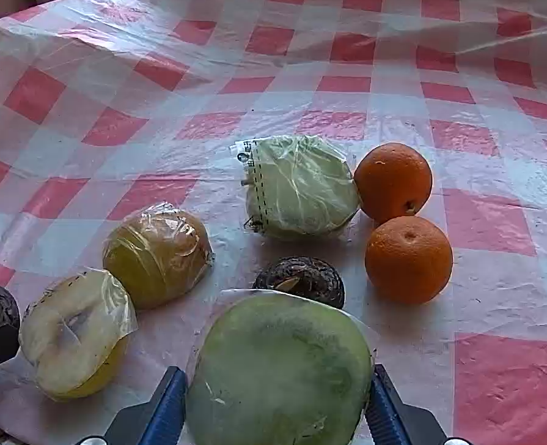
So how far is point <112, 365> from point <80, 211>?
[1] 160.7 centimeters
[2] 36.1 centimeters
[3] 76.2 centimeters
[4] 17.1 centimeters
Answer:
4
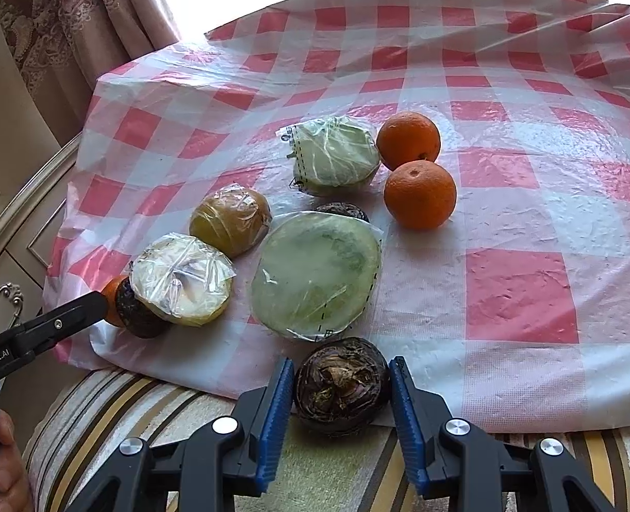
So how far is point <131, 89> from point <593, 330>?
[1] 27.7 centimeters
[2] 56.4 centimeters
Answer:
2
